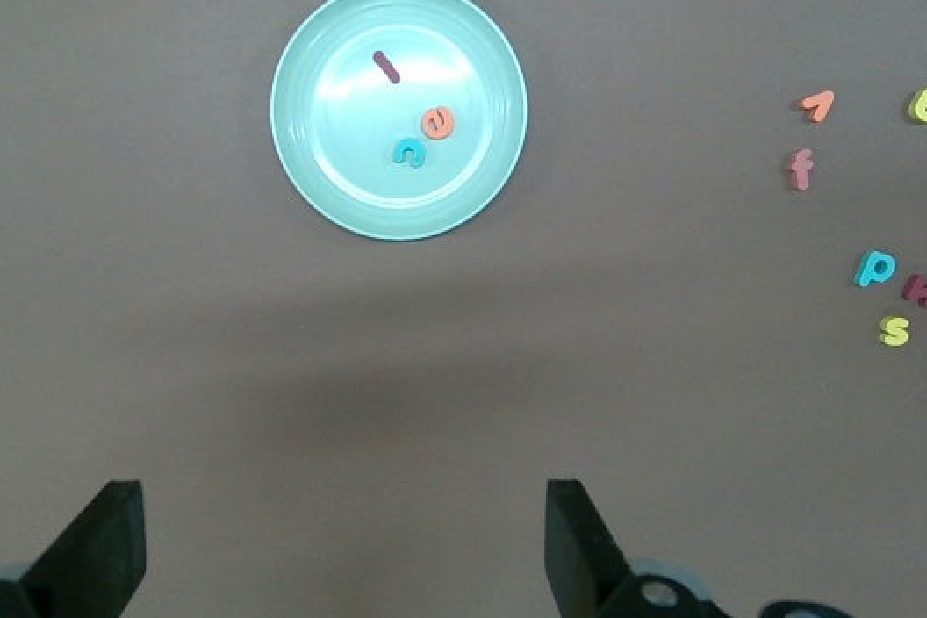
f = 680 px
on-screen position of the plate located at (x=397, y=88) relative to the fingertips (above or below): Above.
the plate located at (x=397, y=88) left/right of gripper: Right.
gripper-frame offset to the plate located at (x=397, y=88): 0.6 inches to the right, 5.8 inches up and 15.3 inches forward.
